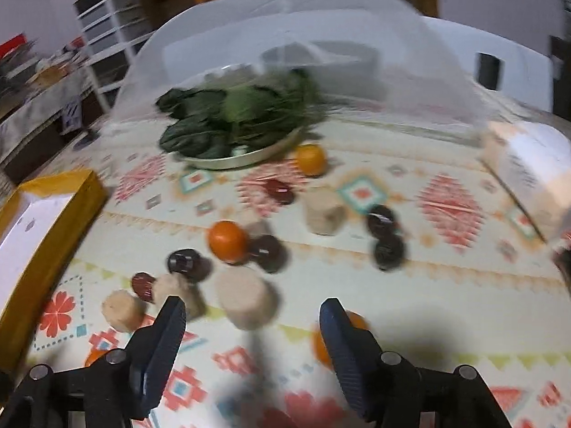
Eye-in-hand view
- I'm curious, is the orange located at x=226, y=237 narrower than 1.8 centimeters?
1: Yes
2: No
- 2
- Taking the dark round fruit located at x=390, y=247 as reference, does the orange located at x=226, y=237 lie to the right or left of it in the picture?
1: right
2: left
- 2
